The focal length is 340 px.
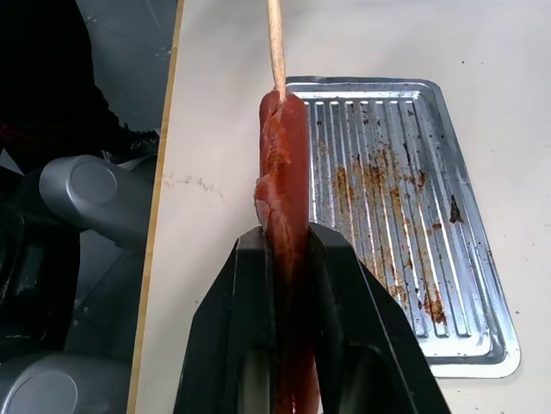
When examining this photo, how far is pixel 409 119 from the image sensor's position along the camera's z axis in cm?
26.9

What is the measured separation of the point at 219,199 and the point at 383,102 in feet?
0.51

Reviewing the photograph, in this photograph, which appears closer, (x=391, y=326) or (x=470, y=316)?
(x=391, y=326)

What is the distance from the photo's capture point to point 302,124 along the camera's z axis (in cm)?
10.4

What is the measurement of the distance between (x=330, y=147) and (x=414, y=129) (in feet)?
0.22

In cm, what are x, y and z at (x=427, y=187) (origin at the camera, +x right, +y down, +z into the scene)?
(11.3, -1.4, 24.4)

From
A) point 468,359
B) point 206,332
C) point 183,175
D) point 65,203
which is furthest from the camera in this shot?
point 65,203

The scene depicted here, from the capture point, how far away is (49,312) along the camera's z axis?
34.5 cm

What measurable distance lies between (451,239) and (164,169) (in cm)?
21.4

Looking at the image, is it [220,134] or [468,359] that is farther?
[220,134]

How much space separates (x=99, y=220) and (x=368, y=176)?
30.8 centimetres

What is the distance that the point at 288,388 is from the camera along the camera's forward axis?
79mm

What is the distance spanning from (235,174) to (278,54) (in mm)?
149

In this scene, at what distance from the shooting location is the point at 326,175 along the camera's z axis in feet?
0.83

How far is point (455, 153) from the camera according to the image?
25.2cm

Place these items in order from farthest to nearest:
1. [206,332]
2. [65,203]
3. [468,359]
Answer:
[65,203]
[468,359]
[206,332]

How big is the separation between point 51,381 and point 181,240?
198mm

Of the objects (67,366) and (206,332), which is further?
(67,366)

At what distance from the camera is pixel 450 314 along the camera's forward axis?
0.689 feet

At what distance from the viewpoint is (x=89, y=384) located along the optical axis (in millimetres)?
319

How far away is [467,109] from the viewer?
0.28 meters

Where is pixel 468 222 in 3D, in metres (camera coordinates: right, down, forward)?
(0.136, 0.011, 0.232)

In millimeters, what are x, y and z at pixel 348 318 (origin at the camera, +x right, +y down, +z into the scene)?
(14, 20, 60)
